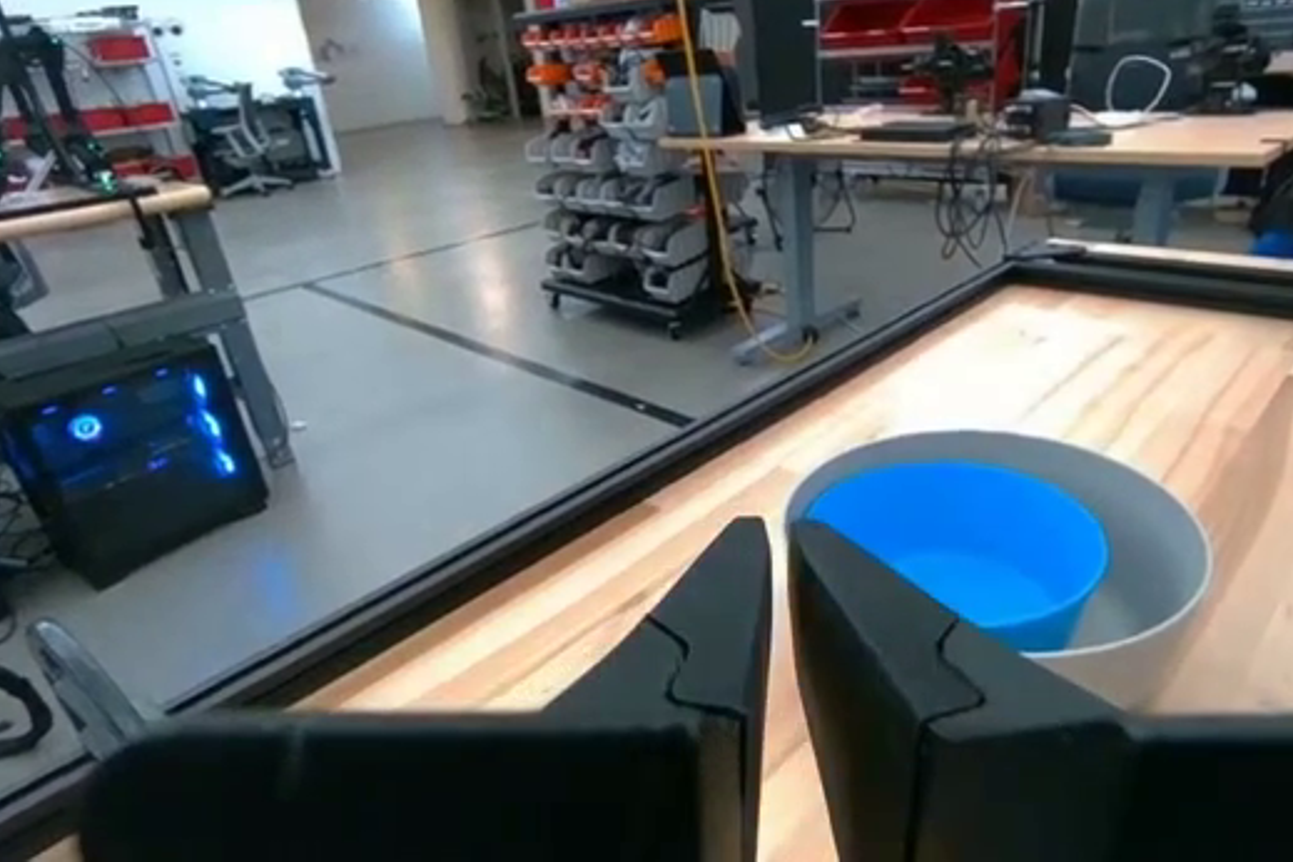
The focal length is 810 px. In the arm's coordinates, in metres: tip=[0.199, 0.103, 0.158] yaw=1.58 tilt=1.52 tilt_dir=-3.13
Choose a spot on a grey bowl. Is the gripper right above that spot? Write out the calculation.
Grey bowl: pixel (1149, 551)
Where the gripper would land: below the picture
Gap right in the picture ≈ 0.166 m
Gap up in the picture ≈ 0.191 m
Picture right, in the arm's axes = (cos(yaw), sin(yaw)) = (cos(1.58), sin(1.58)) = (-0.009, 1.000)
Picture up, in the arm's axes = (-sin(yaw), cos(yaw)) = (-1.000, -0.009)
Move = gap right × picture right + gap up × picture up = 0.166 × (-0.009, 1.000) + 0.191 × (-1.000, -0.009) = (-0.192, 0.164) m
New position = tip + move = (0.199, 0.103) + (-0.192, 0.164) = (0.007, 0.267) m
Distance to move = √((-0.192)² + 0.164²) = 0.253 m
Lined up (within 0.02 m)? 0.253 ≥ 0.02, so no
